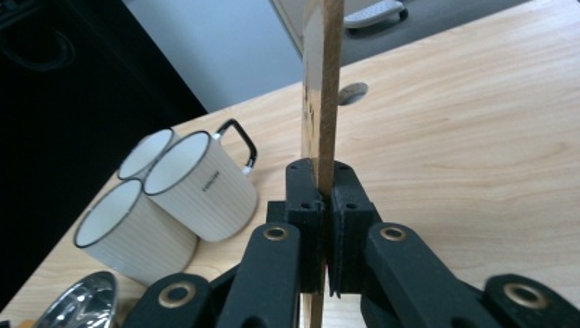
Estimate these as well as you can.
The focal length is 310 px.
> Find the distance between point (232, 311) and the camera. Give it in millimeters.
I'd say 50 mm.
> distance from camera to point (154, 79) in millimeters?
1572 mm from the camera.
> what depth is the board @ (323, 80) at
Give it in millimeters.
Depth: 76 mm.
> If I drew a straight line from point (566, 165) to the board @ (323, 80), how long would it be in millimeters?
approx 233 mm
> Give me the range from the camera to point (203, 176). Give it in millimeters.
I'd say 288 mm.
